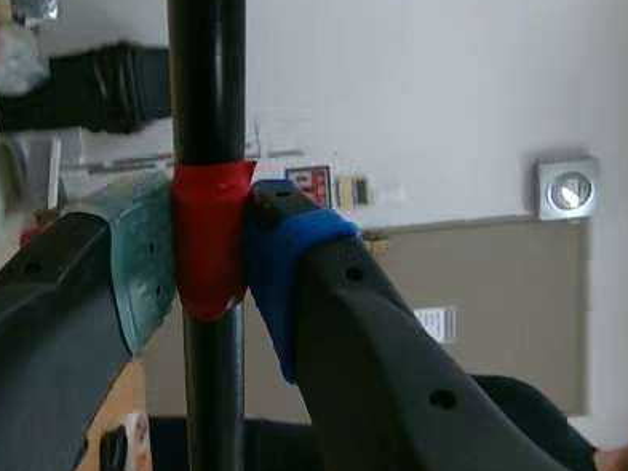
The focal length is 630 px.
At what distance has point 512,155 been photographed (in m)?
2.594

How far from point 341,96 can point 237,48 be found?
2451mm

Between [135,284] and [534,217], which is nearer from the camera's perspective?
[135,284]

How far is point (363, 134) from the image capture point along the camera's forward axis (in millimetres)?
2548

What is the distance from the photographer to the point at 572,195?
8.723ft

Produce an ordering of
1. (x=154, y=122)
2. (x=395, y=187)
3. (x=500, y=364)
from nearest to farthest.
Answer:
(x=154, y=122)
(x=395, y=187)
(x=500, y=364)

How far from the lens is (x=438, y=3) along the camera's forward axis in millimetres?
2384

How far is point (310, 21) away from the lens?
239.5 centimetres

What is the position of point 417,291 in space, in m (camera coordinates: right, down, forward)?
(0.449, 0.240, 2.812)

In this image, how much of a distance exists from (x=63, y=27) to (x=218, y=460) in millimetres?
2425

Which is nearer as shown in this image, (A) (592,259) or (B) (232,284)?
(B) (232,284)

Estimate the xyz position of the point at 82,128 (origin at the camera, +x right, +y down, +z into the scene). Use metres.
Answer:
(-0.842, -0.387, 2.193)

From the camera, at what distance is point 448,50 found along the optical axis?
2.446 metres

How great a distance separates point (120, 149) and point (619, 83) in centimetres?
198.7

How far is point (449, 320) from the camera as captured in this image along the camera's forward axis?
286.5 centimetres

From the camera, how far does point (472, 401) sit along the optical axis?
0.068 meters

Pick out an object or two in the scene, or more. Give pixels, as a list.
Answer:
- red tape band (210, 237)

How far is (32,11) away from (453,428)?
2.180 metres
